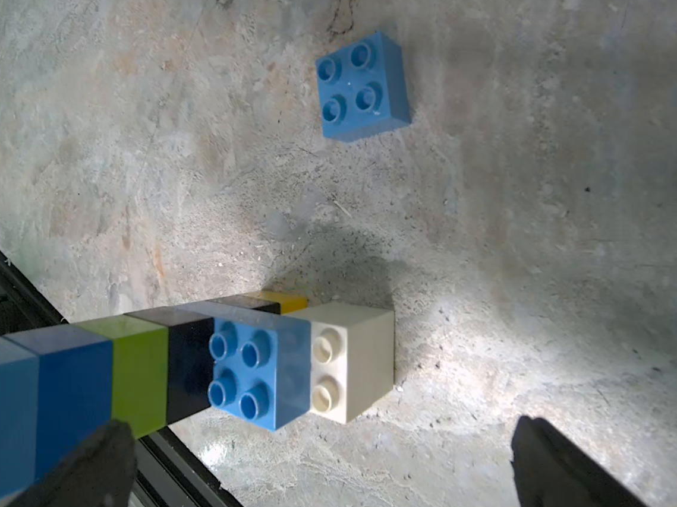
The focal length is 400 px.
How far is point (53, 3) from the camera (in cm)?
33.0
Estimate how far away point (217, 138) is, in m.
0.224
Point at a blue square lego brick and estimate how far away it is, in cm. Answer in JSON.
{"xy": [362, 95], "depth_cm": 15.3}
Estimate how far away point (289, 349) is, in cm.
13.6
